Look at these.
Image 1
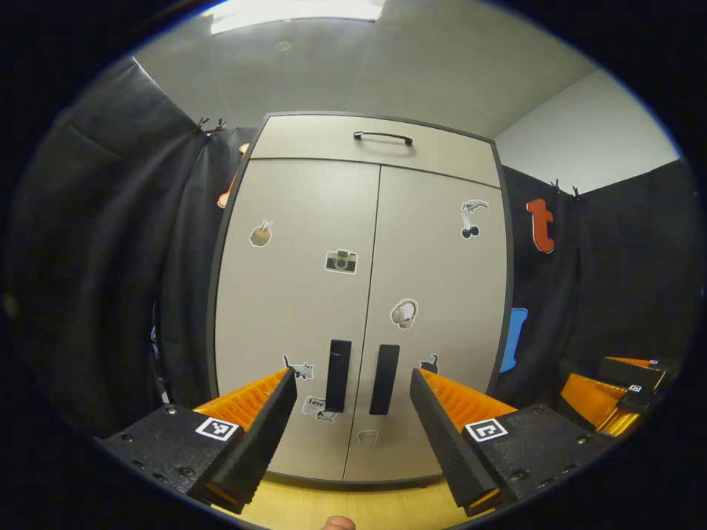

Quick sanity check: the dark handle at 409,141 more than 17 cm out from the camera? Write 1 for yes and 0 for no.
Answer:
1
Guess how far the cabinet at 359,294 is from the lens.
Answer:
The image puts the cabinet at 359,294 at a depth of 34.5 cm.
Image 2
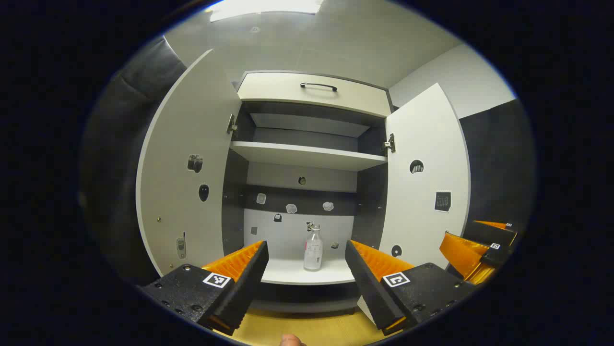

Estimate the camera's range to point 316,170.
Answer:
The camera is separated from point 316,170 by 67.2 cm.
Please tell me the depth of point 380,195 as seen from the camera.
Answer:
Point 380,195 appears at a camera distance of 45.9 cm.
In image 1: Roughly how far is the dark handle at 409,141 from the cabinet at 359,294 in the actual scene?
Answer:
The distance separating the dark handle at 409,141 and the cabinet at 359,294 is roughly 34.2 cm.
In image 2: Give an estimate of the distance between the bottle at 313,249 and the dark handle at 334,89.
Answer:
The Euclidean distance from the bottle at 313,249 to the dark handle at 334,89 measures 58.6 cm.
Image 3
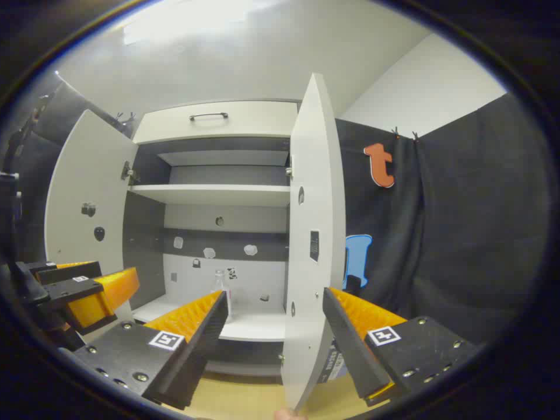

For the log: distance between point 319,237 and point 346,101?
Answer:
The direct distance between point 319,237 and point 346,101 works out to 257.2 cm.
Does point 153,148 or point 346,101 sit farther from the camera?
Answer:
In terms of distance to the camera, between point 153,148 and point 346,101 the larger belongs to point 346,101.
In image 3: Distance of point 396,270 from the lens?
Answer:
The image puts point 396,270 at a depth of 77.6 cm.
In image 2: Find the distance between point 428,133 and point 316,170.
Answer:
Taking depth into account, point 428,133 and point 316,170 are 48.5 cm apart.
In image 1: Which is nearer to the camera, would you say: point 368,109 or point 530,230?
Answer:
Between point 368,109 and point 530,230, the lens is nearest to point 530,230.
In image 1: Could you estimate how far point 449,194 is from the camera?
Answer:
The camera depth at point 449,194 is 37.7 cm.
